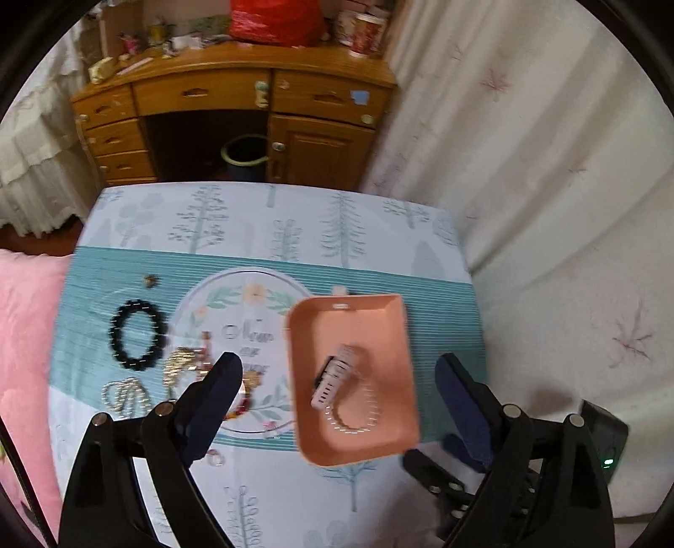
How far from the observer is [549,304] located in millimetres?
226

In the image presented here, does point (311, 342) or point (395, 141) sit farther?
point (395, 141)

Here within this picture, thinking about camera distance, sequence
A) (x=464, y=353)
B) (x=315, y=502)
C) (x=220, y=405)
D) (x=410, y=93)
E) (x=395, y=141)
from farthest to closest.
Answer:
(x=395, y=141) → (x=410, y=93) → (x=464, y=353) → (x=315, y=502) → (x=220, y=405)

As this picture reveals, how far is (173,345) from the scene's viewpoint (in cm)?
25.8

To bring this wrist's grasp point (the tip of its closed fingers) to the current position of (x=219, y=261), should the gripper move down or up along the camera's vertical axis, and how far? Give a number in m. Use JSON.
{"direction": "up", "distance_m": 0.066}

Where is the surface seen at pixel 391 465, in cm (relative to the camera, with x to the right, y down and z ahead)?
(6.6, 21.5, 25.2)

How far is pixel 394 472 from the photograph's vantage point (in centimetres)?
24.9

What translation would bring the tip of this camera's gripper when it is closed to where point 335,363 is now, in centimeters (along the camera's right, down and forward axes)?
(0.0, 3.8, 10.3)

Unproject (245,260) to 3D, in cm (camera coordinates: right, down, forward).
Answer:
(-11.7, -3.3, 32.2)

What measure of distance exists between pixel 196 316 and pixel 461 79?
53.8 cm

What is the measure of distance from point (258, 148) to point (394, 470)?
4.054 feet

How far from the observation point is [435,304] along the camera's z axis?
1.159 feet

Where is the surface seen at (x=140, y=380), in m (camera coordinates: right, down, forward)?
(-0.233, 0.112, 0.230)

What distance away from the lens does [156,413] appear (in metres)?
0.063

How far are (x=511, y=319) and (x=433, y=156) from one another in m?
0.334

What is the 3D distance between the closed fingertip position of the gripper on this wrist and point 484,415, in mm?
81

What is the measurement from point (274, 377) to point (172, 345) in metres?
0.130

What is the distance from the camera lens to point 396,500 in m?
0.232

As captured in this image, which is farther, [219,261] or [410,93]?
[410,93]

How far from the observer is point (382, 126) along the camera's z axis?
68.3cm

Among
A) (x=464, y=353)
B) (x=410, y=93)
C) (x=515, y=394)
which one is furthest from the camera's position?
(x=410, y=93)

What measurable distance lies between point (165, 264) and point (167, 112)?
69.8 cm

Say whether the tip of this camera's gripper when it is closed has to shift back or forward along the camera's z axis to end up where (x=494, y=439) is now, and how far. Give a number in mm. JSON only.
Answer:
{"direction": "back", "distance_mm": 72}

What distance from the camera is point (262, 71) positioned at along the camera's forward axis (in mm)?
517

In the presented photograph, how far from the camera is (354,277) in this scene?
1.130ft

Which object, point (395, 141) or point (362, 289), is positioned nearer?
point (362, 289)

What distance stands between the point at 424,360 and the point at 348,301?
13.2 cm
